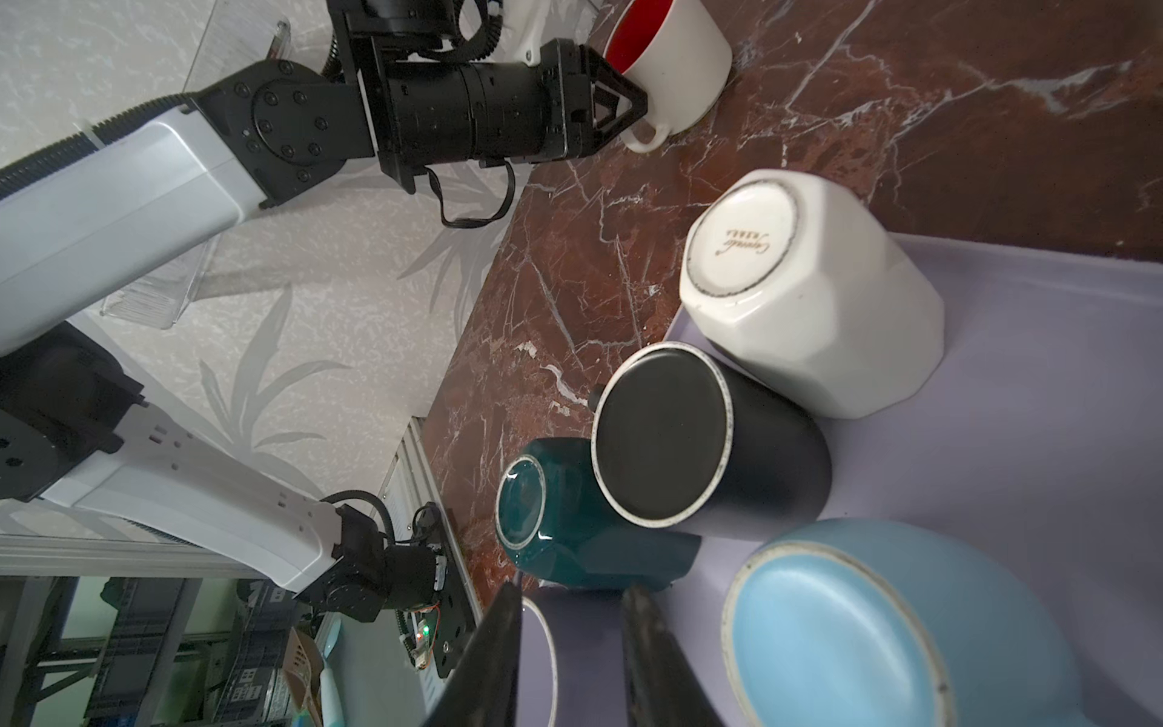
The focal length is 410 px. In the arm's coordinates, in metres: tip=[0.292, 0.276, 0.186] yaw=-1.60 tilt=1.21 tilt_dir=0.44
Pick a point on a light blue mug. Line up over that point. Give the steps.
Light blue mug: pixel (882, 629)
Going straight down, the gripper lands at: (725, 604)
Error right in the image ≈ 0.043 m
Error up in the image ≈ -0.007 m
Image right, in the arm's axes = (cos(yaw), sin(yaw)) = (cos(-1.60), sin(-1.60)) = (-0.029, -1.000)
Image up, in the arm's axes = (-sin(yaw), cos(yaw)) = (1.000, -0.029)
Move = error right × image right + error up × image up = 0.043 × (-0.029, -1.000) + (-0.007) × (1.000, -0.029) = (-0.008, -0.043) m
Target = tip + move = (0.292, 0.276) + (-0.008, -0.043) = (0.284, 0.233) m
Length of the move = √((-0.008)² + (-0.043)²) = 0.044 m
Lined up already (within 0.02 m)? 0.044 ≥ 0.02, so no
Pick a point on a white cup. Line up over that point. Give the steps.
White cup: pixel (668, 49)
Going straight down, the gripper lands at: (725, 604)
Error right in the image ≈ 0.014 m (measured parallel to the ground, though from here the point appears left of the landing spot)
Error up in the image ≈ 0.354 m
Image right, in the arm's axes = (cos(yaw), sin(yaw)) = (cos(-1.60), sin(-1.60)) = (-0.029, -1.000)
Image up, in the arm's axes = (-sin(yaw), cos(yaw)) = (1.000, -0.029)
Move = error right × image right + error up × image up = 0.014 × (-0.029, -1.000) + 0.354 × (1.000, -0.029) = (0.354, -0.024) m
Target = tip + move = (0.292, 0.276) + (0.354, -0.024) = (0.646, 0.252) m
Length of the move = √(0.354² + (-0.024)²) = 0.355 m
Lined up already (within 0.02 m)? 0.355 ≥ 0.02, so no
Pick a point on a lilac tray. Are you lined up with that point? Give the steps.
Lilac tray: pixel (1015, 460)
Going straight down, the gripper lands at: (725, 604)
Error right in the image ≈ 0.078 m
Error up in the image ≈ 0.046 m
Image right, in the arm's axes = (cos(yaw), sin(yaw)) = (cos(-1.60), sin(-1.60)) = (-0.029, -1.000)
Image up, in the arm's axes = (-sin(yaw), cos(yaw)) = (1.000, -0.029)
Move = error right × image right + error up × image up = 0.078 × (-0.029, -1.000) + 0.046 × (1.000, -0.029) = (0.044, -0.079) m
Target = tip + move = (0.292, 0.276) + (0.044, -0.079) = (0.336, 0.197) m
Length of the move = √(0.044² + (-0.079)²) = 0.090 m
Lined up (within 0.02 m)? 0.090 ≥ 0.02, so no
